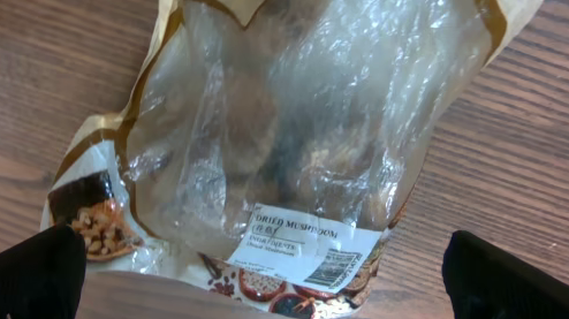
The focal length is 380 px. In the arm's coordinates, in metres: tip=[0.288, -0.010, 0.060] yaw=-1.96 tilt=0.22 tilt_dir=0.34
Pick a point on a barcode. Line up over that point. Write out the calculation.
Barcode: at (334, 270)
Going straight down, the gripper lands at: (272, 187)
Gap right in the picture ~ 0.023 m
Gap up in the picture ~ -0.036 m
Picture right, in the arm's axes = (cos(yaw), sin(yaw)) = (cos(-1.96), sin(-1.96)) = (-0.379, -0.925)
Picture up, in the arm's axes = (-sin(yaw), cos(yaw)) = (0.925, -0.379)
Move = gap right * picture right + gap up * picture up = 0.023 * (-0.379, -0.925) + (-0.036) * (0.925, -0.379) = (-0.042, -0.008) m
Target = tip + move = (0.288, -0.010) + (-0.042, -0.008) = (0.246, -0.018) m
Length of the move = sqrt((-0.042)**2 + (-0.008)**2) = 0.043 m
Lined up to begin with (within 0.02 m)? 0.043 >= 0.02, so no
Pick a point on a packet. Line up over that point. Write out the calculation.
Packet: at (340, 10)
Going straight down, the gripper lands at: (272, 187)
Gap right in the picture ~ 0.018 m
Gap up in the picture ~ 0.058 m
Picture right, in the arm's axes = (cos(yaw), sin(yaw)) = (cos(-1.96), sin(-1.96)) = (-0.379, -0.925)
Picture up, in the arm's axes = (-sin(yaw), cos(yaw)) = (0.925, -0.379)
Move = gap right * picture right + gap up * picture up = 0.018 * (-0.379, -0.925) + 0.058 * (0.925, -0.379) = (0.047, -0.039) m
Target = tip + move = (0.288, -0.010) + (0.047, -0.039) = (0.335, -0.049) m
Length of the move = sqrt(0.047**2 + (-0.039)**2) = 0.061 m
Lined up to begin with (within 0.02 m)? 0.061 >= 0.02, so no
